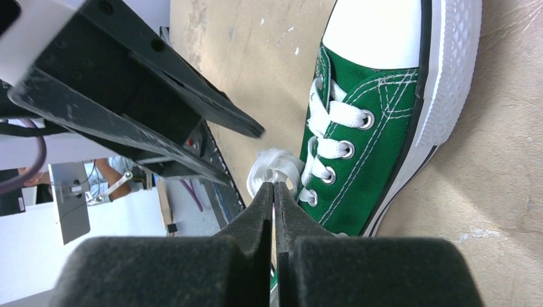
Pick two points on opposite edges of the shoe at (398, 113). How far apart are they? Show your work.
Actual span ≈ 8.1 cm
Endpoints: (315, 71), (447, 138)
Span in pixels = √((447 - 315)² + (138 - 71)²) = 148 px
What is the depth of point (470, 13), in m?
0.11
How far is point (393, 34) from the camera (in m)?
0.12
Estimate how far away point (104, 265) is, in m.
0.03
